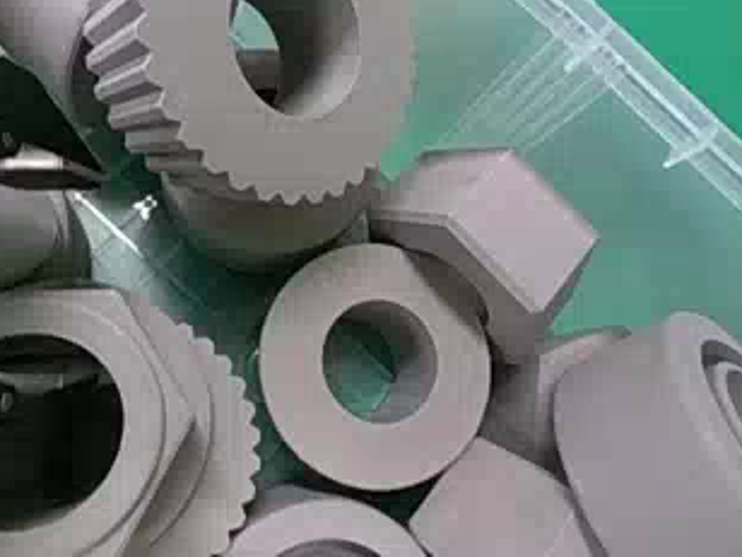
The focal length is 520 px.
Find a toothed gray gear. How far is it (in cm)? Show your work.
Pixel: (292, 150)
Edges: (95, 91), (410, 91)
Apparent span = 410 - 95 = 315 px
Actual span: about 11.0 cm
Depth = focal length * actual span / apparent span = 520 * 11.0 / 315 = 18.2 cm
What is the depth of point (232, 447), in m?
0.195
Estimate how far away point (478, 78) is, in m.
0.204
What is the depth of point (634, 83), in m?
0.168
